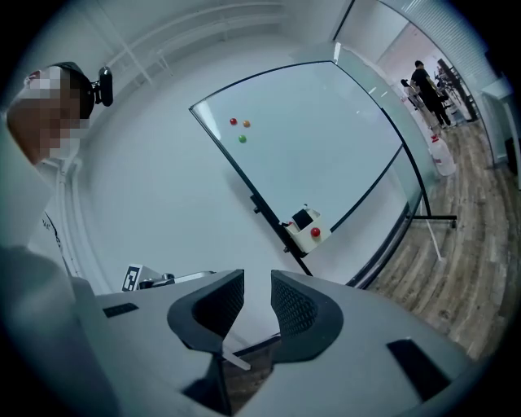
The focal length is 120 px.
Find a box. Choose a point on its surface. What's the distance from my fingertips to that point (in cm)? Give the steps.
Where the fingertips would meet: pixel (251, 266), depth ≈ 10.7 cm
Box: pixel (306, 230), depth ≈ 38.0 cm
Ahead = object depth - fingertip depth = 38.0 - 10.7 = 27.3 cm
Right of the fingertips ≈ 16.0 cm
Down from the fingertips ≈ 1.6 cm
Straight-line distance = sqrt(ahead^2 + right^2 + down^2) = sqrt(27.3^2 + 16.0^2 + 1.6^2) = 31.7 cm
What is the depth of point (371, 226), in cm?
89.0
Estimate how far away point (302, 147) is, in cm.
49.3
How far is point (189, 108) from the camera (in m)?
0.475
